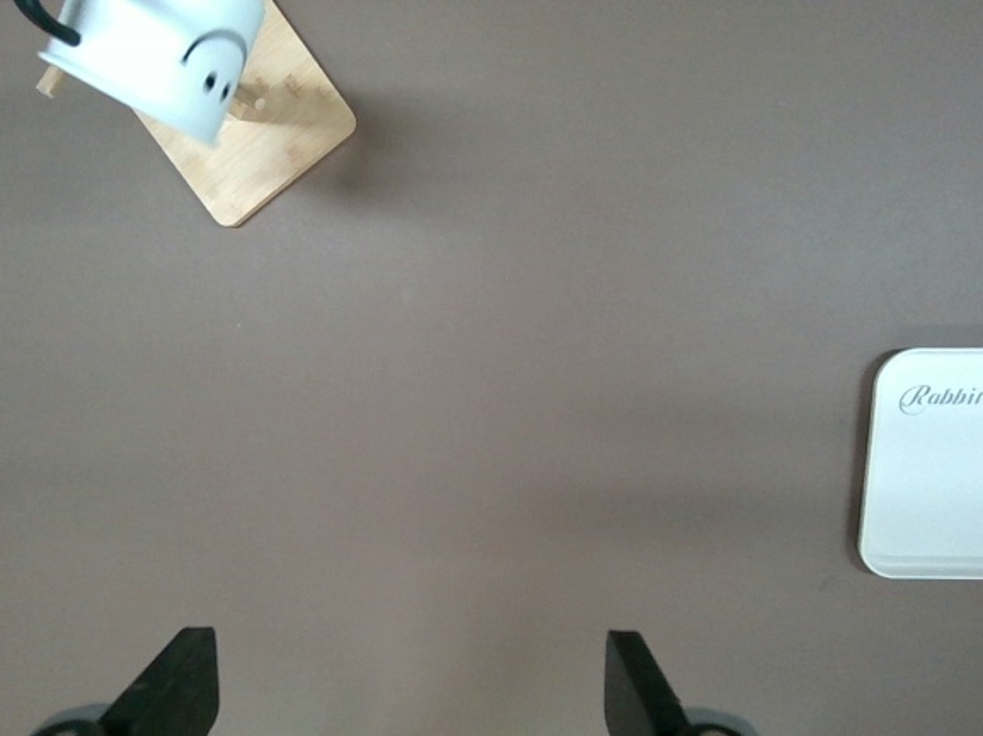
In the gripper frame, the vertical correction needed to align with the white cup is nine inches up.
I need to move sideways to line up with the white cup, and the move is five inches to the left.
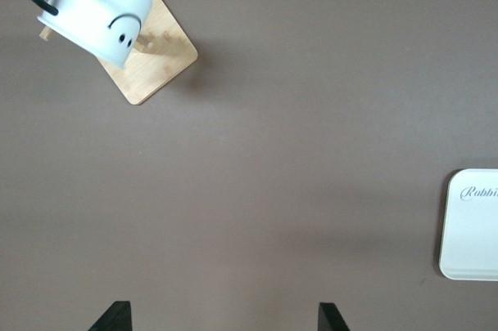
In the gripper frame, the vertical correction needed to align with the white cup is nine inches up.
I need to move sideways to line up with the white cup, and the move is five inches to the left.
